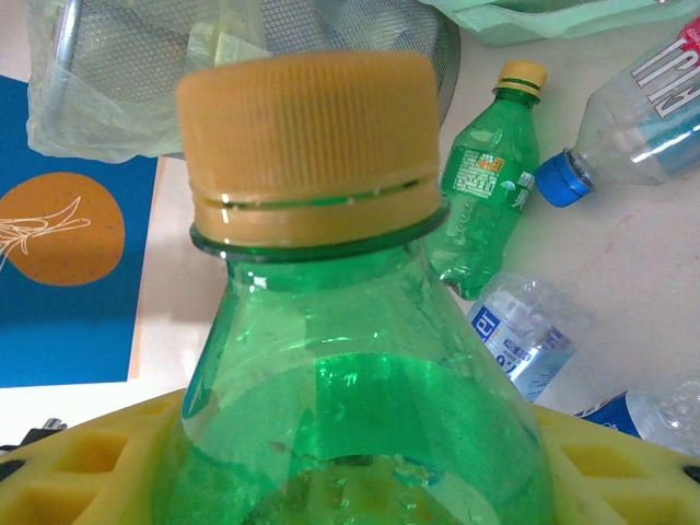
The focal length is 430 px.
Find the depth of the spot at 81,49. Use a full sentence.
=> The spot at 81,49 appears at a camera distance of 21.9 cm.
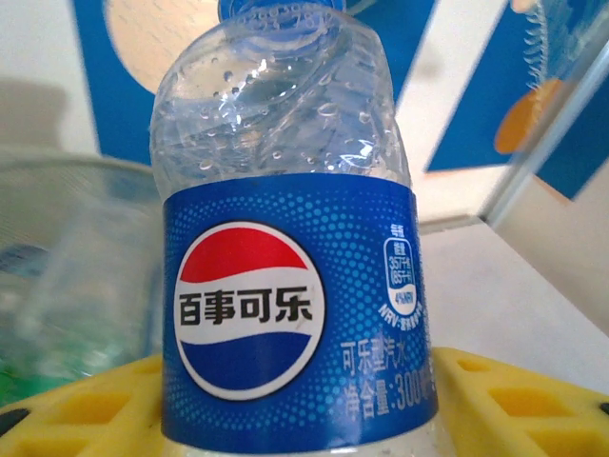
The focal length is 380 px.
Find the depth of the spot at 569,24. Use a full sentence.
=> The spot at 569,24 appears at a camera distance of 61.2 cm.
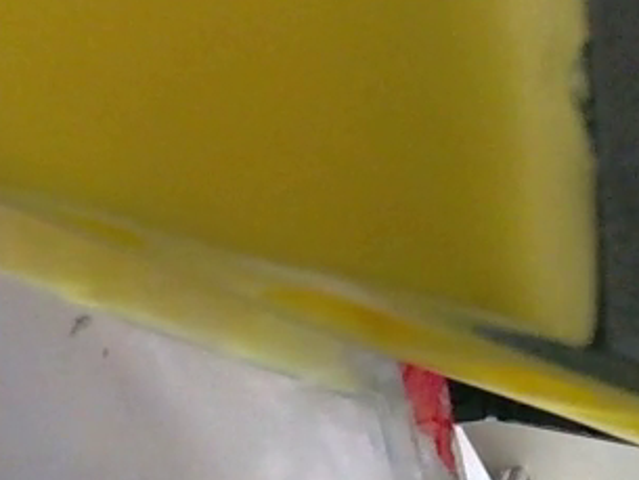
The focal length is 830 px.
Find the depth of the spot at 424,22. Use a full sentence.
=> The spot at 424,22 appears at a camera distance of 3.4 cm.
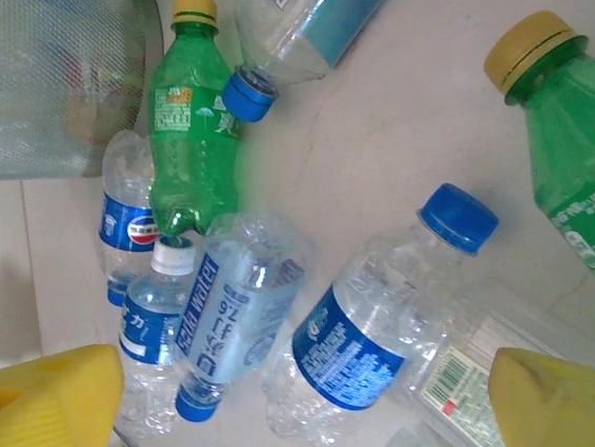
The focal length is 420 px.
Find the depth of the spot at 462,91. Use a full sentence.
=> The spot at 462,91 appears at a camera distance of 20.3 cm.
